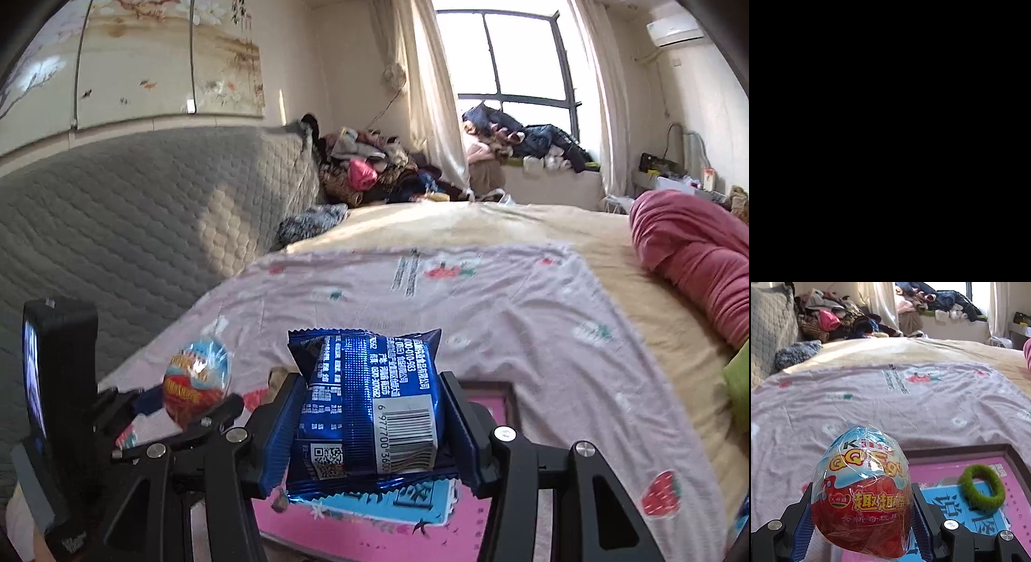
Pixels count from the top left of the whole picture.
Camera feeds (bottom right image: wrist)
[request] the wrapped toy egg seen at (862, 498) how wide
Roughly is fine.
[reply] about 2 inches
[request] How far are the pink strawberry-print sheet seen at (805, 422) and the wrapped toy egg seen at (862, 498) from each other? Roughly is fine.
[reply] about 15 inches
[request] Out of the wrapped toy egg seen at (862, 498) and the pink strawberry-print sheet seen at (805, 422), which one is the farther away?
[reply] the pink strawberry-print sheet
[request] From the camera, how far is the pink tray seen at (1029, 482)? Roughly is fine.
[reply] about 9 inches
